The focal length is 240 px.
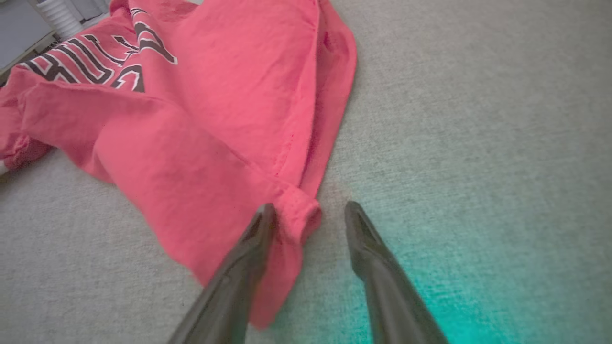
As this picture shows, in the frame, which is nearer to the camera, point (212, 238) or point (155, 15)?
point (212, 238)

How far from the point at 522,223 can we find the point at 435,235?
1.28 inches

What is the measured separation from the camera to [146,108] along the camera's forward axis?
12.2 centimetres

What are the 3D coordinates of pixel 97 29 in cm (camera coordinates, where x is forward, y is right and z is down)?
(23.0, -21.5, -16.8)

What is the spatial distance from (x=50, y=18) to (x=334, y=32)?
3.67 metres

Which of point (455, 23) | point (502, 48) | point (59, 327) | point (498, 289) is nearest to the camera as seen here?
point (498, 289)

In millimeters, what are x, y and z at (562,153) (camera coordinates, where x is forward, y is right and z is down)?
(94, 109, -16)

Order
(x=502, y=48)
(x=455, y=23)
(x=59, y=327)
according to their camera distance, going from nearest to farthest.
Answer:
(x=59, y=327) → (x=502, y=48) → (x=455, y=23)

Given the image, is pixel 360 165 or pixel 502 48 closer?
pixel 360 165

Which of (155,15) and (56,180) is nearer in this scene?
(56,180)

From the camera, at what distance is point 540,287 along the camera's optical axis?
0.08 m

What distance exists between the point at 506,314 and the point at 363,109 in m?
0.10

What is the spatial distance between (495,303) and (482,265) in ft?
0.04

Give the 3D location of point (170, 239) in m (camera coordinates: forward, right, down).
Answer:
(0.095, -0.055, 0.020)

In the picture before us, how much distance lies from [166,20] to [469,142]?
0.30 meters

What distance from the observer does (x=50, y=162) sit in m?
0.16

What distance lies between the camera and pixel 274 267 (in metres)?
0.10

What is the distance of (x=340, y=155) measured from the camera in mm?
114

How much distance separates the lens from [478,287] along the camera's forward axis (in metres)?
0.08

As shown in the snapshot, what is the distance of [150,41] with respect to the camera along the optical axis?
6.70 inches

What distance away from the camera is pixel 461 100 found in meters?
0.12

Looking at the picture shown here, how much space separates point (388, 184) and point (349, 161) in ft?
0.07

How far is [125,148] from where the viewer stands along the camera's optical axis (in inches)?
4.53
